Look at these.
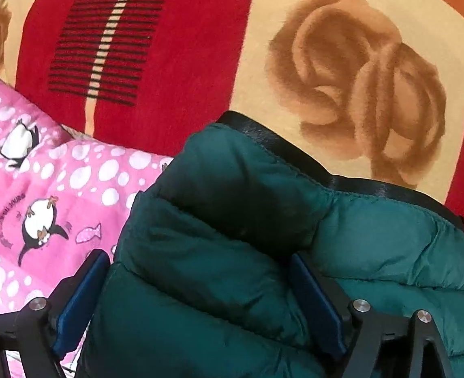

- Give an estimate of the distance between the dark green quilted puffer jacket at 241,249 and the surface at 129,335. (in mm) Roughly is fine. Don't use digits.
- Fifty-eight millimetres
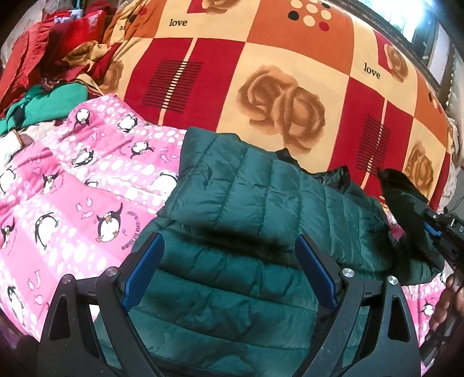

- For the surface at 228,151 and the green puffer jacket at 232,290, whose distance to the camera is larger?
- The surface at 228,151
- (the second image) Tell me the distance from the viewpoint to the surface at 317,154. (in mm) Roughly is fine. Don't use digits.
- Three hundred fifty-one millimetres
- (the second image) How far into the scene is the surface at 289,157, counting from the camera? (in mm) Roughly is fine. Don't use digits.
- Three hundred twenty-nine millimetres
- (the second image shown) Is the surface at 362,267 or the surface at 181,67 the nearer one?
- The surface at 362,267
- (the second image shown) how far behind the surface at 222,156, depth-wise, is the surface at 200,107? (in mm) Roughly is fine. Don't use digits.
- One hundred nineteen millimetres
